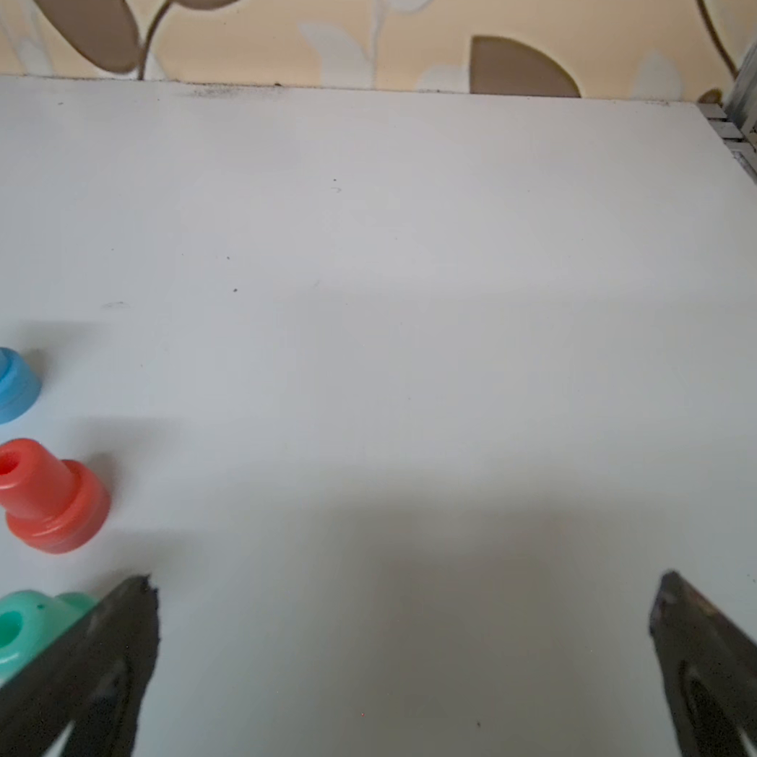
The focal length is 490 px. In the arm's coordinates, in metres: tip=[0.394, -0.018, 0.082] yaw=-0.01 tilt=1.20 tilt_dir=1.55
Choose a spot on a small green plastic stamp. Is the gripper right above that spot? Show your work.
Small green plastic stamp: at (29, 617)
Where the gripper would land: (392, 677)
Offset right in the picture ≈ -0.091 m
Offset up in the picture ≈ 0.004 m
Picture right, in the arm's axes = (cos(yaw), sin(yaw)) = (cos(-0.01), sin(-0.01)) = (1.000, -0.010)
Picture up, in the arm's axes = (-sin(yaw), cos(yaw)) = (0.010, 1.000)
Move = offset right * picture right + offset up * picture up = -0.091 * (1.000, -0.010) + 0.004 * (0.010, 1.000) = (-0.091, 0.005) m
Target = tip + move = (0.394, -0.018) + (-0.091, 0.005) = (0.303, -0.013) m
Length of the move = sqrt((-0.091)^2 + 0.005^2) = 0.091 m
Lined up (within 0.02 m)? 0.091 >= 0.02, so no
